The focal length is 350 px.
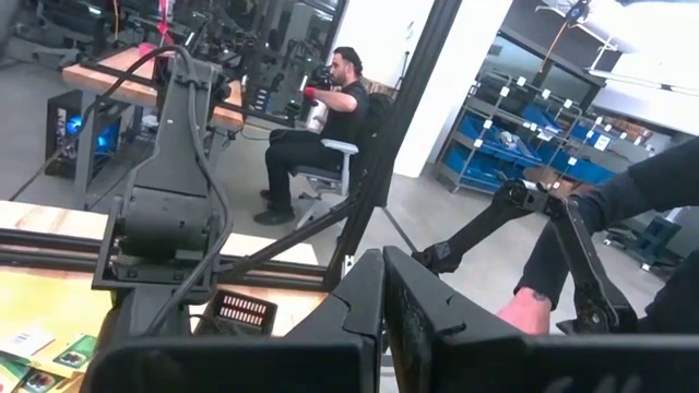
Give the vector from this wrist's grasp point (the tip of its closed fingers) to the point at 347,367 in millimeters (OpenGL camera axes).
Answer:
(-10, 2, 75)

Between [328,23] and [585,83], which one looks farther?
[585,83]

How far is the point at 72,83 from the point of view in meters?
1.542

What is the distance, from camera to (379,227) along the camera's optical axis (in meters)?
3.192

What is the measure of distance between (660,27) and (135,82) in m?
5.637

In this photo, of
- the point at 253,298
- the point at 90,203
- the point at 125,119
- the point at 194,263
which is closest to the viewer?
the point at 194,263

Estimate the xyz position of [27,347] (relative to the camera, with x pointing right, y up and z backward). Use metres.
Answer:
(-0.403, -0.184, -0.437)

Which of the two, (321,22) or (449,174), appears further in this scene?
(449,174)

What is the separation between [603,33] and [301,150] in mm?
4823

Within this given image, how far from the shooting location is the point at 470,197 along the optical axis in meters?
4.998

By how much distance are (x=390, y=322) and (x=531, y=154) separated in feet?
17.934

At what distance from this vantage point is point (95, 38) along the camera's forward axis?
3409mm

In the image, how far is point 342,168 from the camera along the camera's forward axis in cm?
236.3

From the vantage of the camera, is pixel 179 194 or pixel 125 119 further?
pixel 125 119

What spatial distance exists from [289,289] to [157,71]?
506 millimetres

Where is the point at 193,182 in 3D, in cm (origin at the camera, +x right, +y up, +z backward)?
(-13.2, 1.4, -29.4)

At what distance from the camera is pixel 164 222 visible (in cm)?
26.2

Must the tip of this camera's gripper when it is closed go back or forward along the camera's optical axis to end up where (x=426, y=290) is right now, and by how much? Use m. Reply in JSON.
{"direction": "back", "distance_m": 0.035}

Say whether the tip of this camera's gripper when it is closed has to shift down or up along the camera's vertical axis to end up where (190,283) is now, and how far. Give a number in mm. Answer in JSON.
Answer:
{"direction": "down", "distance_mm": 40}

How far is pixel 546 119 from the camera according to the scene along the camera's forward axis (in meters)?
4.853

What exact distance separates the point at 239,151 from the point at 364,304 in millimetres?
3663

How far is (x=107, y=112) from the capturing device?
6.948 ft

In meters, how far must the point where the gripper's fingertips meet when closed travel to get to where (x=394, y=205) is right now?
3.634

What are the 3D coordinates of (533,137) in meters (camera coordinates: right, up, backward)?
(2.520, 0.875, -4.883)

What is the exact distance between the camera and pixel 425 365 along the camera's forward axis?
0.065m

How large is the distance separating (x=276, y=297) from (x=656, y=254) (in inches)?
227.76

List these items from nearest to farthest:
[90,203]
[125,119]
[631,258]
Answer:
[90,203], [125,119], [631,258]
